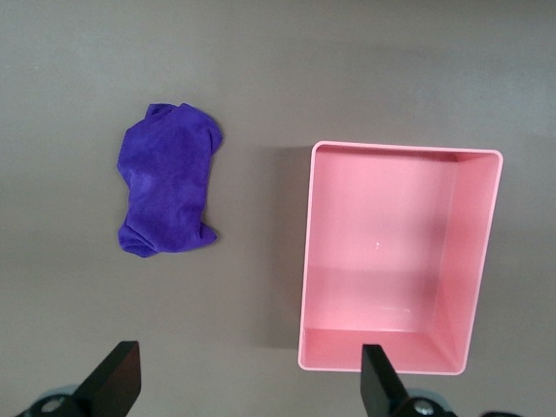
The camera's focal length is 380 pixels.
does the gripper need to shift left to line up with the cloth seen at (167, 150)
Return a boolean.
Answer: True
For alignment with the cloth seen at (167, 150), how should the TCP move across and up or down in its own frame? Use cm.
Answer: Left by 14.7 centimeters; up by 10.8 centimeters.
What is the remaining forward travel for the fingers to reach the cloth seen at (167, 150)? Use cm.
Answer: Roughly 39.7 centimeters.
